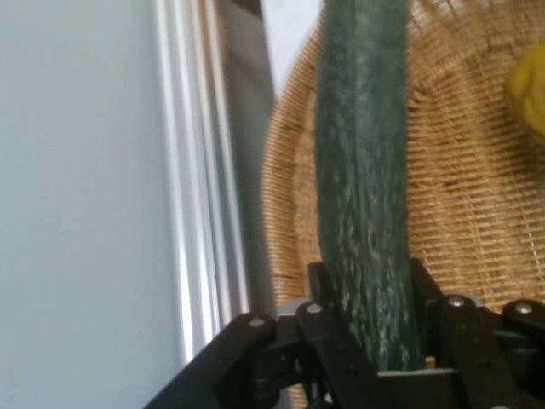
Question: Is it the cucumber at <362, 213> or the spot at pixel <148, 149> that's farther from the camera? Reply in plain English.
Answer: Given the cucumber at <362, 213> and the spot at pixel <148, 149>, the farther one from the lens is the spot at pixel <148, 149>.

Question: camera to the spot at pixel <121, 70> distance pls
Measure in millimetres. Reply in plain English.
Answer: In camera coordinates, the spot at pixel <121, 70> has a depth of 605 millimetres.

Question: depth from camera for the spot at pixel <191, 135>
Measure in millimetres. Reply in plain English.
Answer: The depth of the spot at pixel <191, 135> is 607 millimetres.

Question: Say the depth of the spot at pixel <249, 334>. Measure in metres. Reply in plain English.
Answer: The depth of the spot at pixel <249, 334> is 0.130 metres.

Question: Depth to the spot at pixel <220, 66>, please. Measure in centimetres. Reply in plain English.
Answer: The estimated depth of the spot at pixel <220, 66> from the camera is 67.1 centimetres.

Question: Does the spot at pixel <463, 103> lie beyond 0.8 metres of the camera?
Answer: nope

